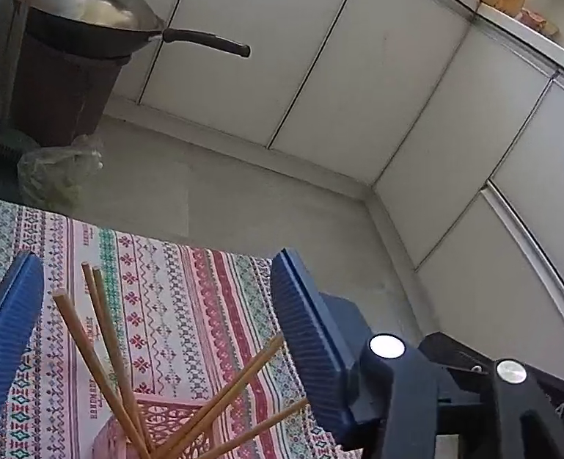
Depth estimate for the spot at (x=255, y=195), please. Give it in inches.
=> 50.3 inches
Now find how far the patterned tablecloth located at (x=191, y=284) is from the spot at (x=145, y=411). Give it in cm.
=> 24.3 centimetres
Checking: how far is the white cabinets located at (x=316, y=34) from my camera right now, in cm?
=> 111.8 centimetres
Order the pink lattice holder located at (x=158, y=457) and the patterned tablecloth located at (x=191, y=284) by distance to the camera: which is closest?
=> the pink lattice holder
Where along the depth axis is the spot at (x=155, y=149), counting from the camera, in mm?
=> 1196 millimetres
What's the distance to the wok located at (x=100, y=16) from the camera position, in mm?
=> 710 millimetres
